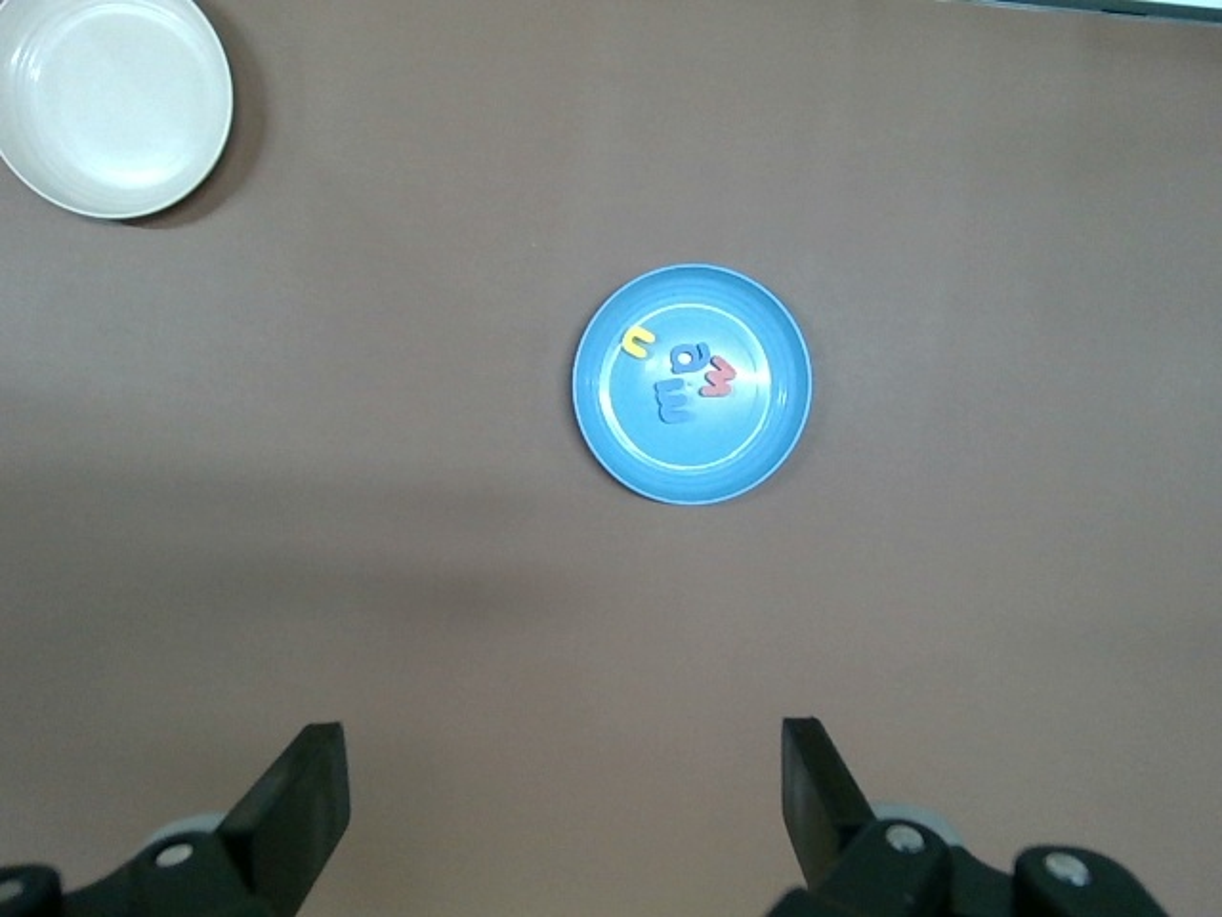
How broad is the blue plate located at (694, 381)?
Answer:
7.8 in
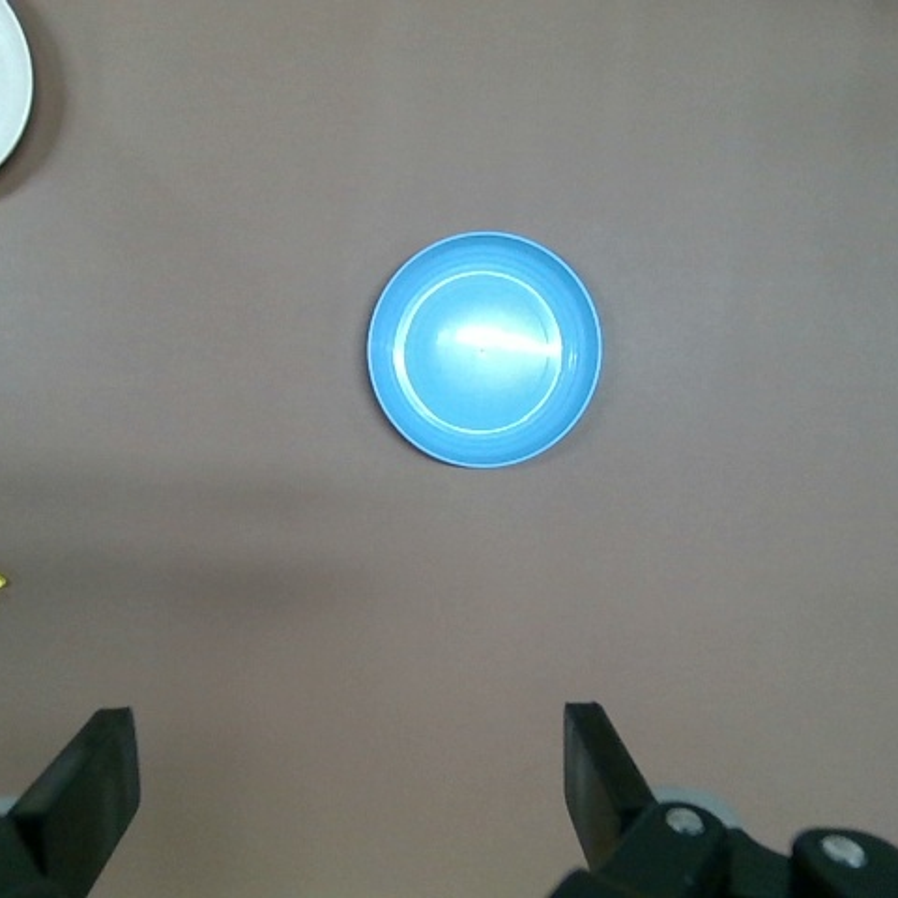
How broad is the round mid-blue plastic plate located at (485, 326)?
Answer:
7.8 in
